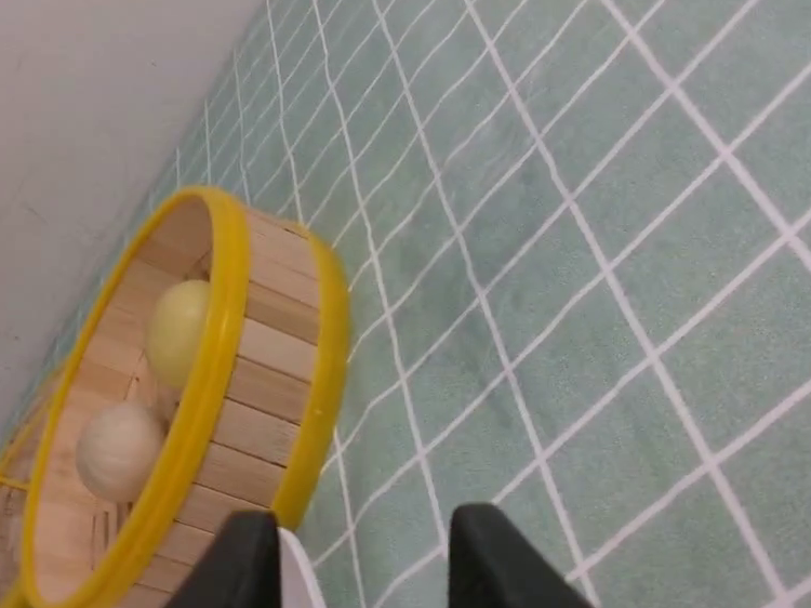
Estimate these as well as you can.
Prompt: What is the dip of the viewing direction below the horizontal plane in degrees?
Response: 29 degrees.

